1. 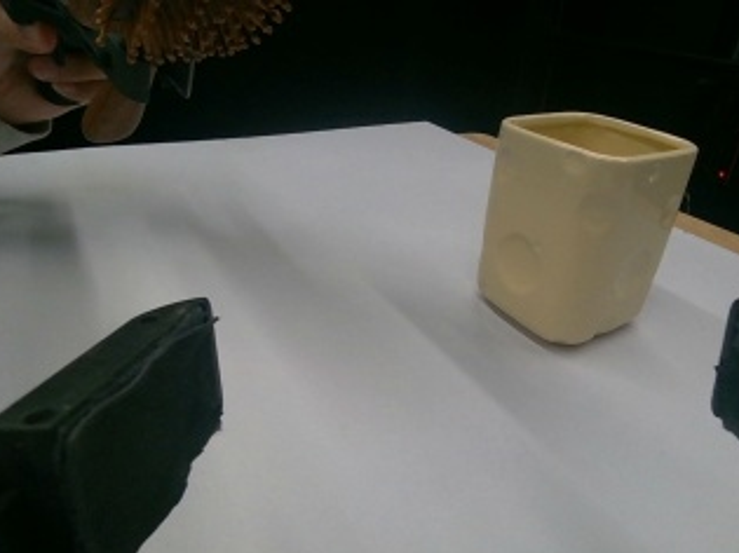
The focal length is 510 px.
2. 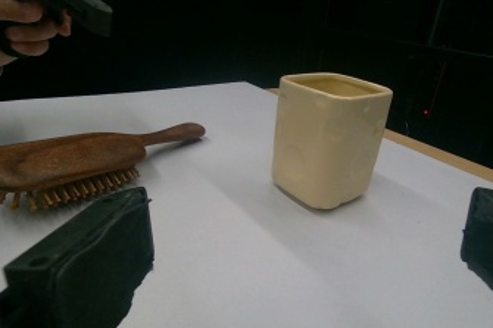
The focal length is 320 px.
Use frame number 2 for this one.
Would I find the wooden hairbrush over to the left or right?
left
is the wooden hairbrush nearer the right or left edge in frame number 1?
left
